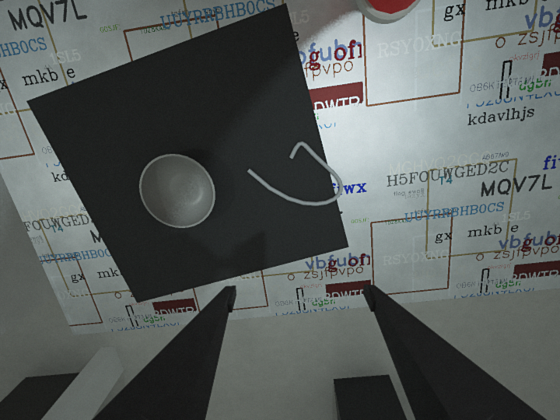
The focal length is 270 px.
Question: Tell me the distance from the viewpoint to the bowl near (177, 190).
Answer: 45.3 cm

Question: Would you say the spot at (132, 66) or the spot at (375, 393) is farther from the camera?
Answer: the spot at (375, 393)

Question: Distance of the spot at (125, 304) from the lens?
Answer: 53.1 cm

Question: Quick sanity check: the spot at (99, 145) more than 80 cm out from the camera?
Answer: no

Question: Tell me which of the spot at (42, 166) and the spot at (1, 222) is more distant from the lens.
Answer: the spot at (1, 222)

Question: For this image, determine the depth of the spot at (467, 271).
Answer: 49.0 cm

